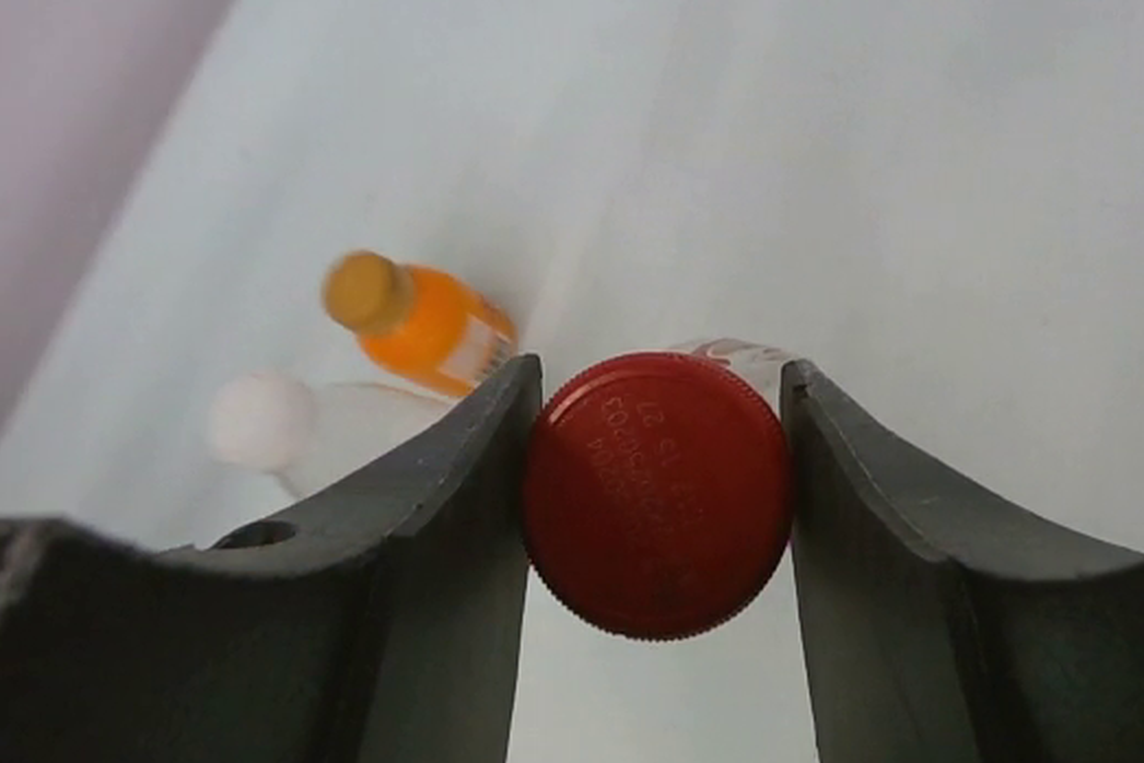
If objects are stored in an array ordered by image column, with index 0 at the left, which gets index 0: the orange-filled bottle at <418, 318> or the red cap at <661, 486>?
the orange-filled bottle

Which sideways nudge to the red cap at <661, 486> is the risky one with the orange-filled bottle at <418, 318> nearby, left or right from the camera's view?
left

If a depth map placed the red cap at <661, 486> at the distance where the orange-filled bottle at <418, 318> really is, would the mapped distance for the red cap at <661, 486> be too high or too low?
too high

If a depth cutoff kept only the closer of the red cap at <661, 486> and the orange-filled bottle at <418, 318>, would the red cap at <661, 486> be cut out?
no

